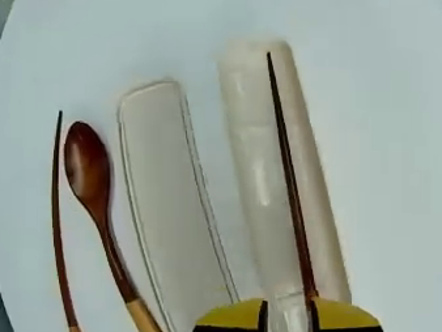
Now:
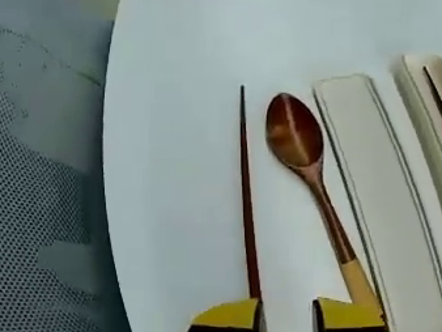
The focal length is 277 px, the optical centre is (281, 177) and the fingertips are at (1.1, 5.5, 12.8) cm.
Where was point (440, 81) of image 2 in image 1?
[283, 68]
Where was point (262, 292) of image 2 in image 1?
[77, 321]
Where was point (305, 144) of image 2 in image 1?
[92, 176]
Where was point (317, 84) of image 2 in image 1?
[122, 99]
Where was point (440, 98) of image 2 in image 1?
[276, 88]
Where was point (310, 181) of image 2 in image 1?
[95, 214]
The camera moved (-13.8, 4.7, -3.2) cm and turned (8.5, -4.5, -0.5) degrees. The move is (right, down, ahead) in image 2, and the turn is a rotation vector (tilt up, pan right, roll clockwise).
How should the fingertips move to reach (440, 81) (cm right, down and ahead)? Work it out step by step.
Match in image 1: (283, 68)
Lens distortion: too large to triangulate
Depth: about 22.7 cm
Right of the camera: about 15.4 cm
Down from the camera: about -9.4 cm
Offset = (right, down, depth) - fingertips = (15.4, -9.4, 22.7) - (1.1, 5.5, 12.8) = (14.3, -14.9, 9.9) cm
Between the fingers? no
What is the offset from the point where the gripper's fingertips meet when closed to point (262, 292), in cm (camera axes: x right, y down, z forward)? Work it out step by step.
Match in image 1: (77, 321)
Lens distortion: too large to triangulate
Depth: about 17.9 cm
Right of the camera: about -1.3 cm
Down from the camera: about 7.9 cm
Offset = (right, down, depth) - fingertips = (-1.3, 7.9, 17.9) - (1.1, 5.5, 12.8) = (-2.4, 2.4, 5.1) cm
Between the fingers? no
